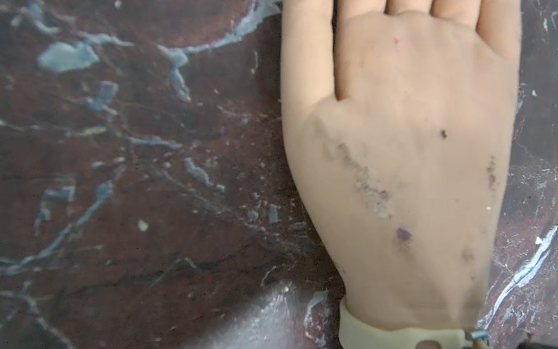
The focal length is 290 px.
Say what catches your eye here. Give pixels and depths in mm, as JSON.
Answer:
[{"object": "dark red marble bench", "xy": [69, 160], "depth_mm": 89}, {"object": "thin cream rubbery wristwatch", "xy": [385, 342], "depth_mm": 96}]

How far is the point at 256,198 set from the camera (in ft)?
0.366

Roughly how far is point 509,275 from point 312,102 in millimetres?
198

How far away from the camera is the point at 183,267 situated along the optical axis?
0.103 m

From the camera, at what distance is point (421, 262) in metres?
0.092

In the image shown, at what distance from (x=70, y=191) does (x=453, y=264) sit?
121mm

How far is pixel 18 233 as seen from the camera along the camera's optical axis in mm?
86

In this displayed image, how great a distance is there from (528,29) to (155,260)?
23.4 cm

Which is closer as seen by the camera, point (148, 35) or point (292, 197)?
point (148, 35)

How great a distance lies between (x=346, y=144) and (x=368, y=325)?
0.061 meters

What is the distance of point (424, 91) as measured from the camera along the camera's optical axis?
9.8 cm

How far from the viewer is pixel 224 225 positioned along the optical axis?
107 millimetres

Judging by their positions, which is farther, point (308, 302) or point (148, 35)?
point (308, 302)

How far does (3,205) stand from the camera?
0.084 metres

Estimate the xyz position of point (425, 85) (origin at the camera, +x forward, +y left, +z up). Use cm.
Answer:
(9.8, -5.1, 2.8)

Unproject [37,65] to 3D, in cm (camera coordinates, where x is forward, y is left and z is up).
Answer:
(8.6, 6.3, 2.6)

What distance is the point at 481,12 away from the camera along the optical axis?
4.43 inches
